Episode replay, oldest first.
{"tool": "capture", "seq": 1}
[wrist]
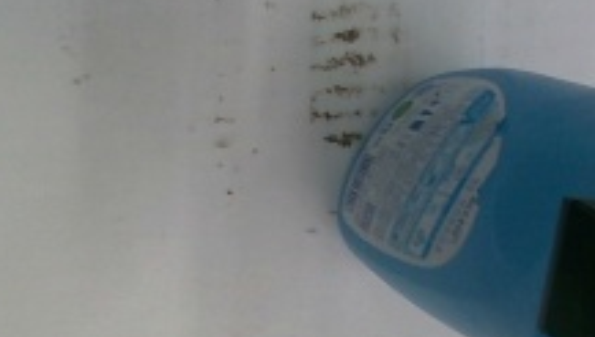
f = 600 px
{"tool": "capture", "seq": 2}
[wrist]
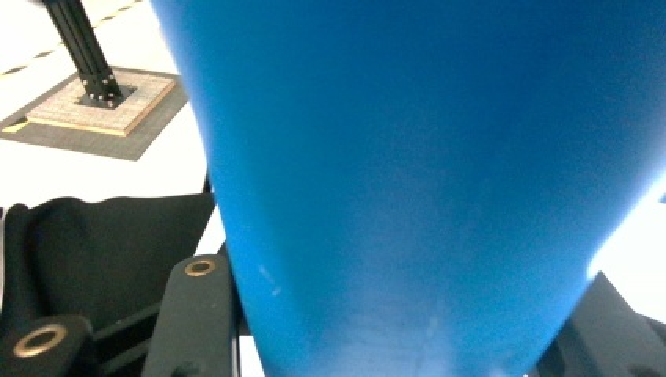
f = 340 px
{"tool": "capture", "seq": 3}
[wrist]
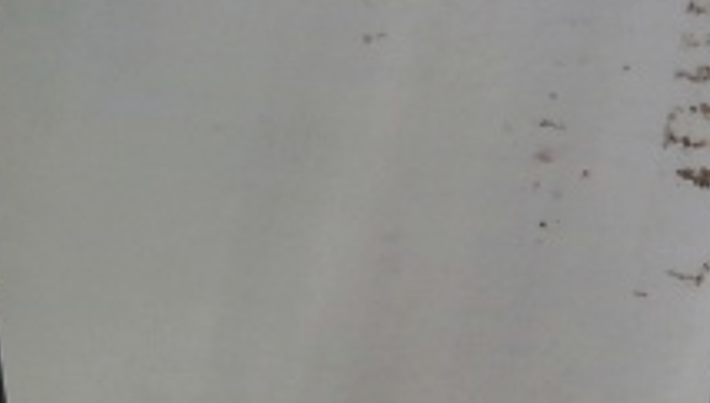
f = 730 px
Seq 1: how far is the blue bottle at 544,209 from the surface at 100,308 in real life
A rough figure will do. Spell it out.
Nineteen centimetres.
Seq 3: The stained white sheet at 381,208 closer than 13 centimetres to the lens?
No.
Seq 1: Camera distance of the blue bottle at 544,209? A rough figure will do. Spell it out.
Sixteen centimetres.
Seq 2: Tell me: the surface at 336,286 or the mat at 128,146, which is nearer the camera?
The surface at 336,286.
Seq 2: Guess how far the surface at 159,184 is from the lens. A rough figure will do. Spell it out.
One hundred twelve centimetres.
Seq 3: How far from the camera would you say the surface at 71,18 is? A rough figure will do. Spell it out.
Twenty-two centimetres.
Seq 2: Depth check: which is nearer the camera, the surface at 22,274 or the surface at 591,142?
The surface at 591,142.
